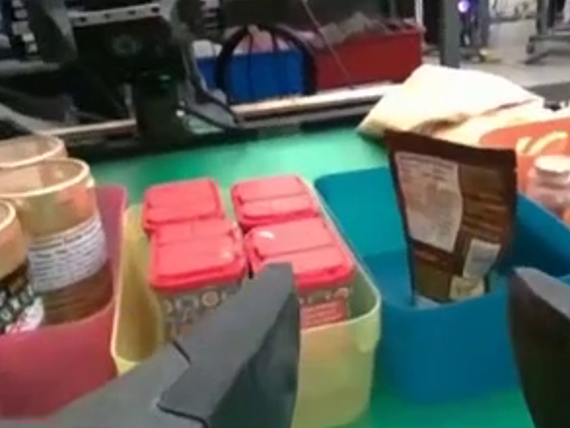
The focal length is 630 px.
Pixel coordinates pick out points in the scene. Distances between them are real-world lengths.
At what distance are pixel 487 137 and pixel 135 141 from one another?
435mm

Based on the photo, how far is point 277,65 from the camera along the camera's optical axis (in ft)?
7.642

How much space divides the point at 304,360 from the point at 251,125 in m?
0.510

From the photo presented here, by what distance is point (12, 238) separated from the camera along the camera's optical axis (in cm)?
31.7

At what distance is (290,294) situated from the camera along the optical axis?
0.097 m

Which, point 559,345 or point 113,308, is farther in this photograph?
point 113,308

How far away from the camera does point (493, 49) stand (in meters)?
4.804

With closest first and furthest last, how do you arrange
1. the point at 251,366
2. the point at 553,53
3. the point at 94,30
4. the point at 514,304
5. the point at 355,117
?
1. the point at 251,366
2. the point at 514,304
3. the point at 94,30
4. the point at 355,117
5. the point at 553,53

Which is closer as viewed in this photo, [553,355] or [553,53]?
[553,355]

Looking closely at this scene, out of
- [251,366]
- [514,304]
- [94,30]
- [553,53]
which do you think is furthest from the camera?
[553,53]

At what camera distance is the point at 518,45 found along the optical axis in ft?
15.889

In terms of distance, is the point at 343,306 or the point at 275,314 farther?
the point at 343,306

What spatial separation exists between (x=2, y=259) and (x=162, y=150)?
1.499 feet

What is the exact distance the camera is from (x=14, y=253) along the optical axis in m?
0.318

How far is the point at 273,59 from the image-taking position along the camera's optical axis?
2.317 meters

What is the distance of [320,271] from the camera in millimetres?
303

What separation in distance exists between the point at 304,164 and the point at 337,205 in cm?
22.3

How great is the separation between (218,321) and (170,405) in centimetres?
2.1

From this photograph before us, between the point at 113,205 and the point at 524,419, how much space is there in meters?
0.285

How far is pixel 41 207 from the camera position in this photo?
0.341 m

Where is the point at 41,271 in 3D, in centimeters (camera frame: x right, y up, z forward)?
(-12.5, -2.9, 34.2)

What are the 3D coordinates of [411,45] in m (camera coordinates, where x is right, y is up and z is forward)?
(0.585, 0.776, 2.830)

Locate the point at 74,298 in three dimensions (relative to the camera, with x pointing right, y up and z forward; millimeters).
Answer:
(-112, -45, 353)
